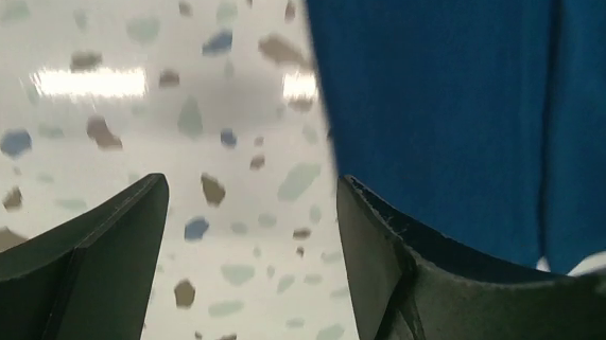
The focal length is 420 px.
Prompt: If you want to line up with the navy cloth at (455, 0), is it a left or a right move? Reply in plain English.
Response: The navy cloth at (455, 0) is positioned to the gripper's right.

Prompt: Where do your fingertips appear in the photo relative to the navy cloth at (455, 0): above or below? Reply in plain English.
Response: In the photo, the fingertips are below the navy cloth at (455, 0).

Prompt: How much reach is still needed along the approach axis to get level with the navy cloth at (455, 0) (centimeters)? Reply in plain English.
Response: The forward distance from the fingertips along the tool axis to the navy cloth at (455, 0) is 9.3 cm.

